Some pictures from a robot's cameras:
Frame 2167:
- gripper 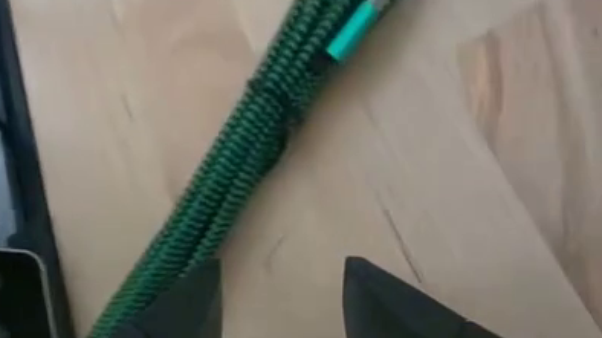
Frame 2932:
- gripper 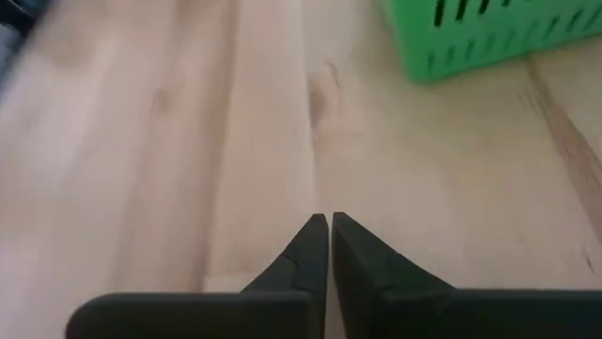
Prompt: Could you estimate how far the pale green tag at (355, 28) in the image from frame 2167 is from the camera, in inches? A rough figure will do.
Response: The pale green tag at (355, 28) in the image from frame 2167 lies at roughly 5 inches from the camera.

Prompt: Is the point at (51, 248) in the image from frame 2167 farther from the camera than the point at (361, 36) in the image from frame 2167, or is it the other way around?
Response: Between the point at (51, 248) in the image from frame 2167 and the point at (361, 36) in the image from frame 2167, the greater distance from the camera belongs to the point at (51, 248) in the image from frame 2167.

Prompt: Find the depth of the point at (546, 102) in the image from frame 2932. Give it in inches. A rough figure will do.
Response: Along the camera's viewing axis, the point at (546, 102) in the image from frame 2932 is 5 inches out.

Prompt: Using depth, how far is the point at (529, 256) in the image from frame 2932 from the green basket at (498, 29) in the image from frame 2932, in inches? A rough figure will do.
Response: A string stretched from the point at (529, 256) in the image from frame 2932 to the green basket at (498, 29) in the image from frame 2932 would measure 3 inches.

